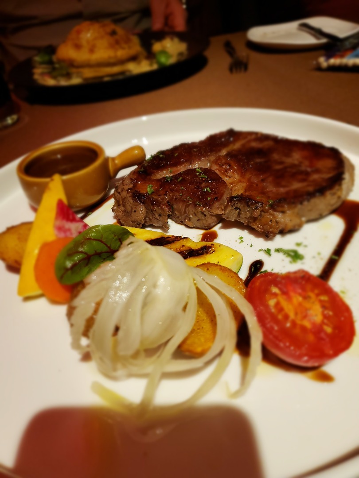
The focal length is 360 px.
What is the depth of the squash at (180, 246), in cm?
18.9
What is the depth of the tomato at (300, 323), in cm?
14.9
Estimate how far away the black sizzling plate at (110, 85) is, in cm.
55.3
